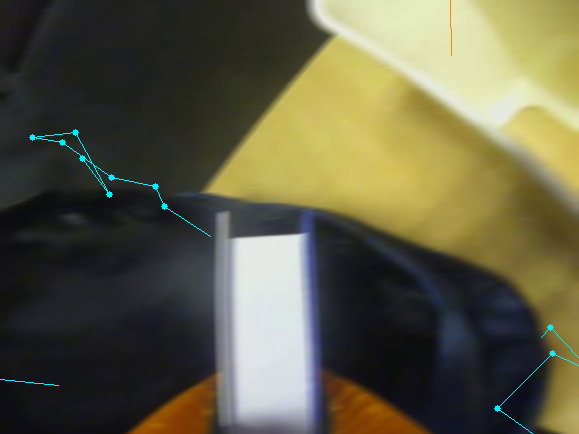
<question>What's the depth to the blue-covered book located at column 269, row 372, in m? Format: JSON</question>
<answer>{"value_m": 0.124}</answer>
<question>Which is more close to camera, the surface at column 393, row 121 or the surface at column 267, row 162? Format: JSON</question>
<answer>{"value": "surface at column 393, row 121"}</answer>
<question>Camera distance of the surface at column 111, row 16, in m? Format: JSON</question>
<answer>{"value_m": 0.308}</answer>
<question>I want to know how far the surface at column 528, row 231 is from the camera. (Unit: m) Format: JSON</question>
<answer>{"value_m": 0.228}</answer>
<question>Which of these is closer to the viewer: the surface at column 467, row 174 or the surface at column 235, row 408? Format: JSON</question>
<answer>{"value": "surface at column 235, row 408"}</answer>
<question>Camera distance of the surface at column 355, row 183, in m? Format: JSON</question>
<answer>{"value_m": 0.360}</answer>
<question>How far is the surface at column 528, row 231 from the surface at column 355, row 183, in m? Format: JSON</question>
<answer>{"value_m": 0.176}</answer>
